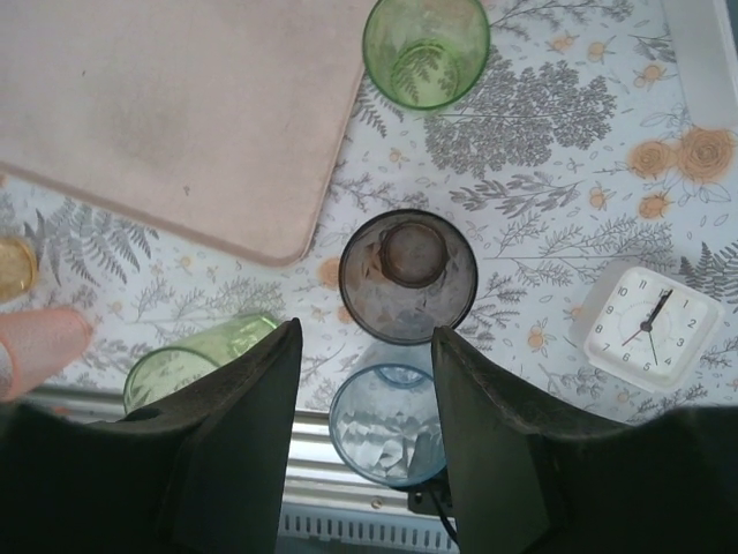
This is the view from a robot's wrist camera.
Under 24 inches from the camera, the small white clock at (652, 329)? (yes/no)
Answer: Yes
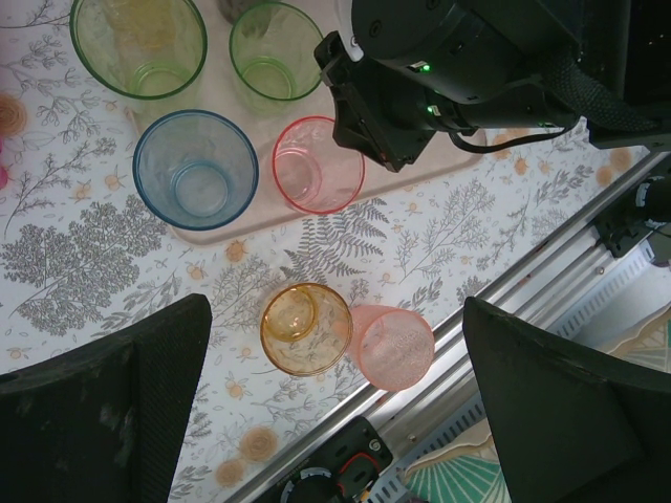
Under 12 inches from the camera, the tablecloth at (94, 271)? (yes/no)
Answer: No
